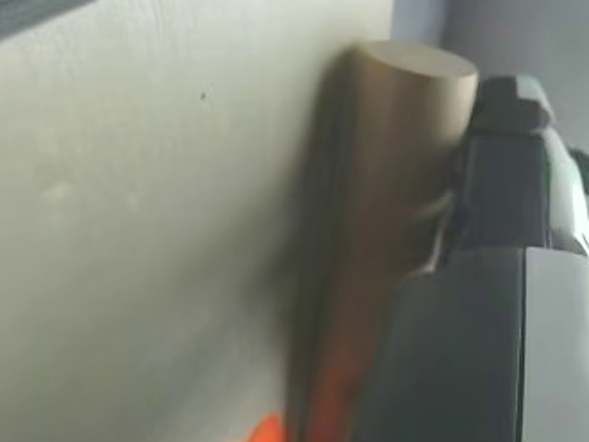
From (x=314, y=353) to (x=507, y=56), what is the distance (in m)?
0.151

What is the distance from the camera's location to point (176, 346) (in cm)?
10.5

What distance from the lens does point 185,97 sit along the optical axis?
0.089m

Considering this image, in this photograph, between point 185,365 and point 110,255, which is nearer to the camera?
point 110,255

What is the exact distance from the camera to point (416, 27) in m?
0.201

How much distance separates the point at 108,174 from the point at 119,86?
1.1cm

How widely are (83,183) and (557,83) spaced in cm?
20.8

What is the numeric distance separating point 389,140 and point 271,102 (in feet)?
0.078

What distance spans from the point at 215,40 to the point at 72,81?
0.027m

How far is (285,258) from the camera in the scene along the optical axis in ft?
0.452

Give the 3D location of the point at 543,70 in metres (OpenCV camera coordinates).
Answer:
(0.100, -0.062, 0.230)

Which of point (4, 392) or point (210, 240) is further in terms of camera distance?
point (210, 240)

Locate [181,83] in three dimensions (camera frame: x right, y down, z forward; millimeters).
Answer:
(-15, -19, 88)

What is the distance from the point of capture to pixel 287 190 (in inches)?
5.04

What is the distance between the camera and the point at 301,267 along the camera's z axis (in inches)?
5.82

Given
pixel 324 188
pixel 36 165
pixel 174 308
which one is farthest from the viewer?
pixel 324 188

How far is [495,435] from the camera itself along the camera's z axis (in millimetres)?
55

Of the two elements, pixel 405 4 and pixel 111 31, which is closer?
pixel 111 31

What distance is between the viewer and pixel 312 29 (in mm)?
118

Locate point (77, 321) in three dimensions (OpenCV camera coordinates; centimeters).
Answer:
(-2.8, 1.3, 8.2)

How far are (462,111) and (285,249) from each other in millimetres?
50

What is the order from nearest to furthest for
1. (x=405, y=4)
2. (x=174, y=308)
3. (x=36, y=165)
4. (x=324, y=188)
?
(x=36, y=165) < (x=174, y=308) < (x=324, y=188) < (x=405, y=4)

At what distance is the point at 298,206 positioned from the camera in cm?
13.6
